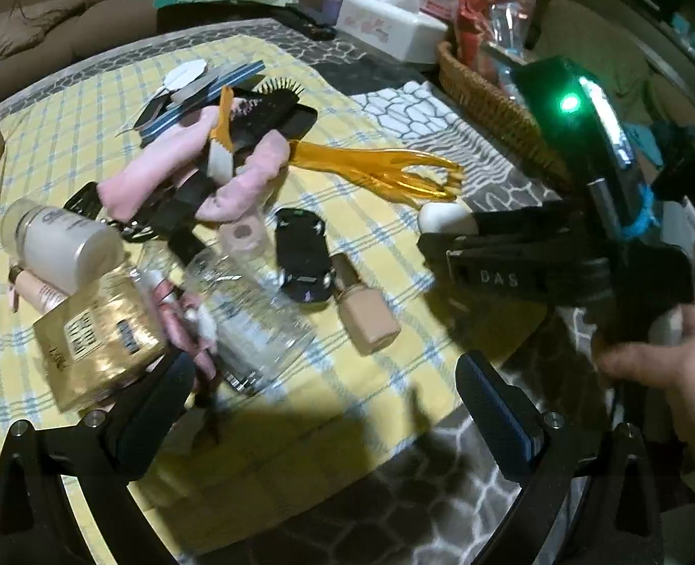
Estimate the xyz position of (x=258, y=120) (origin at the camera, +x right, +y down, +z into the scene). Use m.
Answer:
(-0.072, -0.132, 0.225)

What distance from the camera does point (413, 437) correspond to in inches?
6.09

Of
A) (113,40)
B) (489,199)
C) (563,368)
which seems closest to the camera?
(563,368)

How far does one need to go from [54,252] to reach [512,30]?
0.636m

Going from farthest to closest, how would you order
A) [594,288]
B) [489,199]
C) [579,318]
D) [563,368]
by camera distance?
[489,199]
[579,318]
[563,368]
[594,288]

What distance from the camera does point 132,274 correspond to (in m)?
0.129

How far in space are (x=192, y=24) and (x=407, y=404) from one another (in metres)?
1.081

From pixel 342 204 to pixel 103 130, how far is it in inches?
10.05

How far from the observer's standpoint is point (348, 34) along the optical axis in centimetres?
40.2

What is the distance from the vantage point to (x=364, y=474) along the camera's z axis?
140 millimetres

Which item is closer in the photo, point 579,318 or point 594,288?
point 594,288

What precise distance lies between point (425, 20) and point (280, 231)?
417 millimetres

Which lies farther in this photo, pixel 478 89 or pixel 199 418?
pixel 478 89

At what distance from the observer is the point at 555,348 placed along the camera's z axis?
20.4 centimetres

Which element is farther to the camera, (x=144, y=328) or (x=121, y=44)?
(x=121, y=44)

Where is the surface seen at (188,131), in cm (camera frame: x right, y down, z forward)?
(-11.4, -10.9, 18.8)

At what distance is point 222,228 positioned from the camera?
0.181 m

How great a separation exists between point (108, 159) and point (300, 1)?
1076 mm

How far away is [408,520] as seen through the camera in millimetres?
130

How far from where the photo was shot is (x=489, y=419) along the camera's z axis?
8.2cm

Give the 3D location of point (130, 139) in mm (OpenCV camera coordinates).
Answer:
(-197, -129, 216)

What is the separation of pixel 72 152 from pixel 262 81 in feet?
0.731

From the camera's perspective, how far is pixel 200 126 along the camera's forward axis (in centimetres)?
19.1
